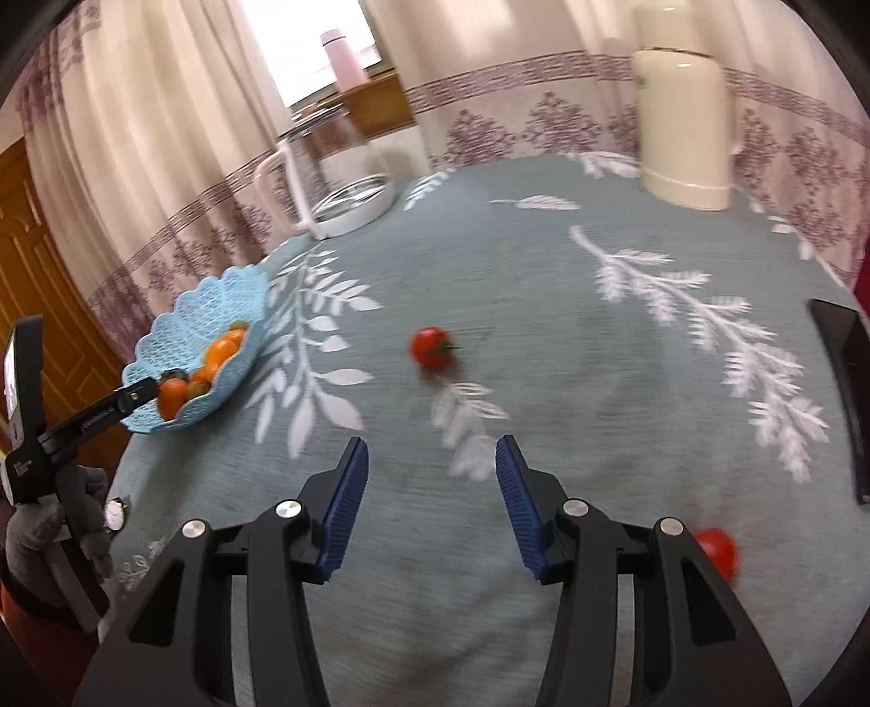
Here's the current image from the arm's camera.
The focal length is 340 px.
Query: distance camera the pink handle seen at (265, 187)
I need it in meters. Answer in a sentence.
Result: The distance between the lens and the pink handle seen at (265, 187) is 0.378 m.
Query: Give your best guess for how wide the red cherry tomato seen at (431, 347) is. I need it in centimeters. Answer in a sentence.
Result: For the red cherry tomato seen at (431, 347), the width is 2.7 cm.
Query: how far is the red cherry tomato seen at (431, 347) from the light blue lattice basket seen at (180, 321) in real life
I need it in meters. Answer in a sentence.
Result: In the real scene, the light blue lattice basket seen at (180, 321) and the red cherry tomato seen at (431, 347) are separated by 0.339 m, point to point.
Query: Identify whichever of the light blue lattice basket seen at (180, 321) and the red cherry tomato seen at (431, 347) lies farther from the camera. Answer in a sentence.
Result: Between the light blue lattice basket seen at (180, 321) and the red cherry tomato seen at (431, 347), the one lying at greater depth is the light blue lattice basket.
